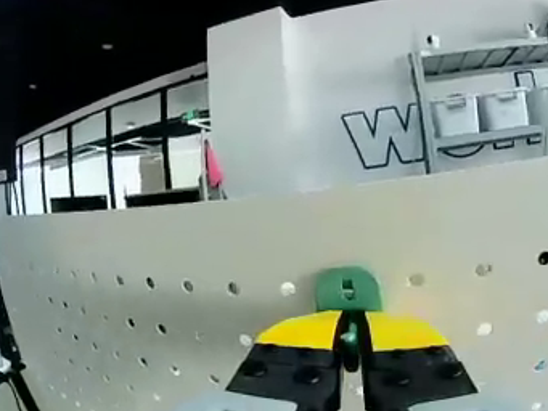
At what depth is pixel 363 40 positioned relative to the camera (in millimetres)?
2426

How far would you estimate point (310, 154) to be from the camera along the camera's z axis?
106.36 inches

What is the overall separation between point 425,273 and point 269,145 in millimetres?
2548

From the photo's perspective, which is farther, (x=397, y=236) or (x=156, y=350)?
(x=156, y=350)

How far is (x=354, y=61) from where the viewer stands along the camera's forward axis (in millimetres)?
2479

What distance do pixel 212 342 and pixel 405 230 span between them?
0.339 ft

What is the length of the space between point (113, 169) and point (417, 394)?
4695mm

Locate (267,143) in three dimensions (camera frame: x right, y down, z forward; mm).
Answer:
(-53, -475, 2615)

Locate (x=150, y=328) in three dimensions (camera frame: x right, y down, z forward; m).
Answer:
(-0.069, 0.068, 0.169)

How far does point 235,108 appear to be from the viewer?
106.08 inches

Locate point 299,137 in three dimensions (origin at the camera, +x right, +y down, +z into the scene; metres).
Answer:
(0.198, -0.532, 2.619)

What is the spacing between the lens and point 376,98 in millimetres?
2445

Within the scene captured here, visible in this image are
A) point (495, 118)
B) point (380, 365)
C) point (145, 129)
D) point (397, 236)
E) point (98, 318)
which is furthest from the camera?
point (145, 129)

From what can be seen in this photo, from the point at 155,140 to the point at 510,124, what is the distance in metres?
3.688

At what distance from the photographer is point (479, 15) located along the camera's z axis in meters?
2.009

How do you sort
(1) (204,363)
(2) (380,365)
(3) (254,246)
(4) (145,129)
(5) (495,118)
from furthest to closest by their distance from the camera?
1. (4) (145,129)
2. (5) (495,118)
3. (1) (204,363)
4. (3) (254,246)
5. (2) (380,365)

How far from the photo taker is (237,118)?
269.8 centimetres

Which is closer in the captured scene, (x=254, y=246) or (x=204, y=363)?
(x=254, y=246)

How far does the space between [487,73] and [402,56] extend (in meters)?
0.716

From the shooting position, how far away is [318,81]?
2.612 m

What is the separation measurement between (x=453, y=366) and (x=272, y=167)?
101.17 inches

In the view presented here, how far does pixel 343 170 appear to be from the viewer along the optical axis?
8.583 feet

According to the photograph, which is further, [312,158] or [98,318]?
[312,158]
